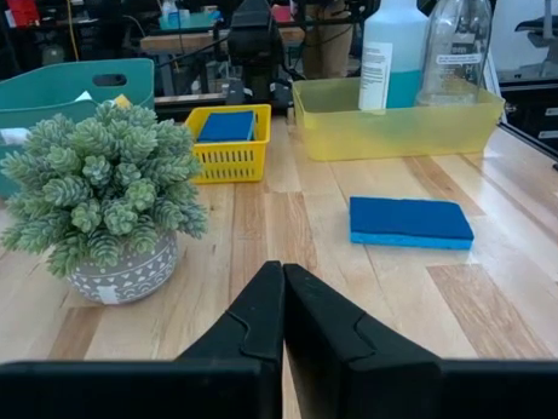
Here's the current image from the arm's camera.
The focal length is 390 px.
The difference in camera distance, the point at (x=247, y=233) minus the point at (x=47, y=204), is 14.5 cm.
The estimated depth of the point at (x=432, y=293) from the camera is 30.9 cm.
The point at (x=530, y=155) and the point at (x=287, y=204) differ in depth, and the closer of them is the point at (x=287, y=204).
From the viewpoint, the point at (x=170, y=41) is farther than the point at (x=522, y=116) by approximately 108.8 cm.
